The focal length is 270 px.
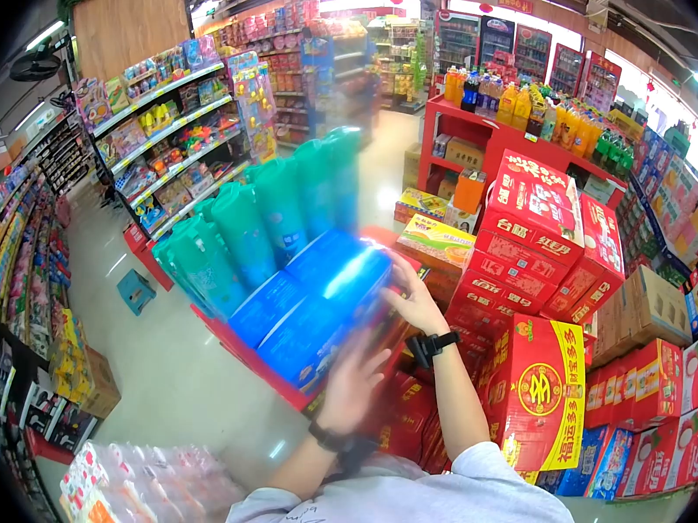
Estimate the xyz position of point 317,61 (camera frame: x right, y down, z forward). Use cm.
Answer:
(-34.0, -201.7, 213.6)

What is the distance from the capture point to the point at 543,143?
1361mm

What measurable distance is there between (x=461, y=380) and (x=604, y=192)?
2.20m

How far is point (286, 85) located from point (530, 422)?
11.327 feet

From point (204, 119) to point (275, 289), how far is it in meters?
1.85

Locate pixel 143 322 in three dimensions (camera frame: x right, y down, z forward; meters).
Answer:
(-1.818, 0.534, 1.804)

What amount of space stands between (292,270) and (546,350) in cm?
54.0

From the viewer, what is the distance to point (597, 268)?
1.155 ft

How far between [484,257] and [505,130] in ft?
4.82

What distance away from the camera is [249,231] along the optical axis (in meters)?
0.38

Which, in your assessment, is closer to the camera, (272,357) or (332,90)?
(272,357)

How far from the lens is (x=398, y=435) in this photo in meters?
0.99

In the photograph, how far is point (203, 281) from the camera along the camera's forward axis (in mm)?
353

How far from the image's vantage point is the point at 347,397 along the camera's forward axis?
0.36 meters

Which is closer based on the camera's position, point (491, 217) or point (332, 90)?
point (491, 217)

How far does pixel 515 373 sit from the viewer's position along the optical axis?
0.41 meters

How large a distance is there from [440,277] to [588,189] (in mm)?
1712

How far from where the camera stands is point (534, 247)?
1.338 ft

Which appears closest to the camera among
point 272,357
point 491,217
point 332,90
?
point 272,357

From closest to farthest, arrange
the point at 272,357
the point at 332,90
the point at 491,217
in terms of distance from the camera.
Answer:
the point at 272,357 < the point at 491,217 < the point at 332,90

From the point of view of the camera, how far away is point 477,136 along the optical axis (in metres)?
1.86

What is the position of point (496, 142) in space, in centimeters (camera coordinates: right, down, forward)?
(99.6, -81.3, 149.6)
